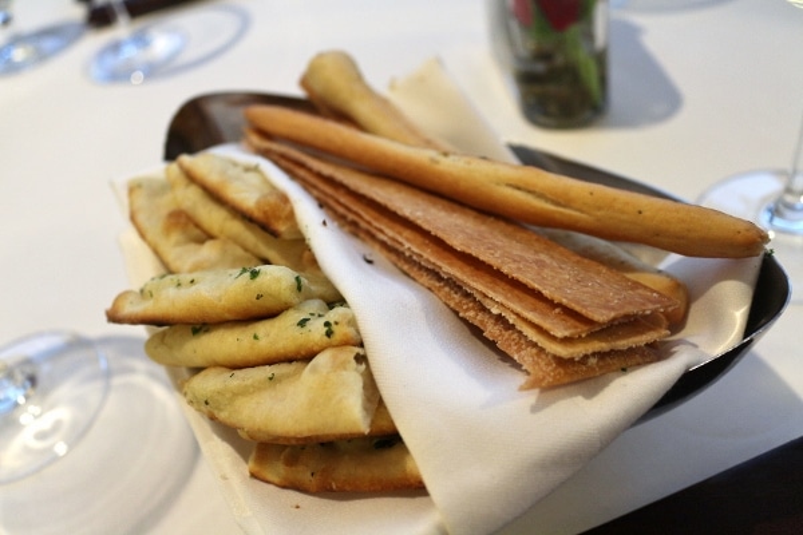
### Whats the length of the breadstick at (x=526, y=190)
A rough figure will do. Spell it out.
Twenty-three centimetres.

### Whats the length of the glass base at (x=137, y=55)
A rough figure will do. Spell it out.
Eight centimetres.

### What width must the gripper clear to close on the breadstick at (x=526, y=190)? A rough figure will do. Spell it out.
Two centimetres.

